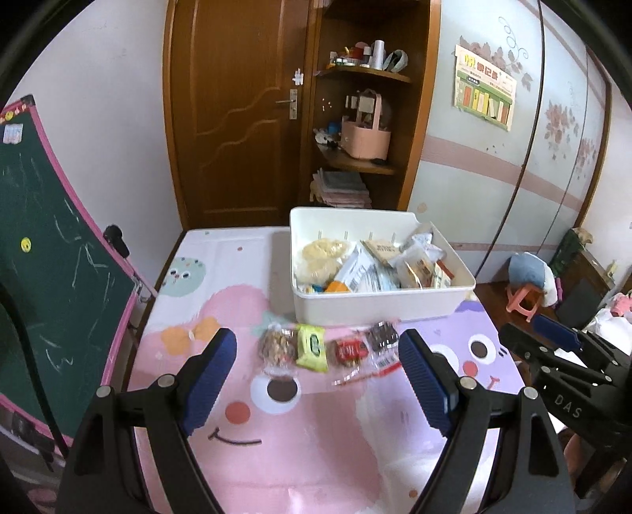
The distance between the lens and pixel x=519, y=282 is 46.5 inches.
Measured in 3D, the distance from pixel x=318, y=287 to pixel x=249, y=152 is 49.5 inches.
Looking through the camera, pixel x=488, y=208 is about 41.4 inches away.
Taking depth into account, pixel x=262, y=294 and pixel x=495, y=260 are 64.0 inches apart.
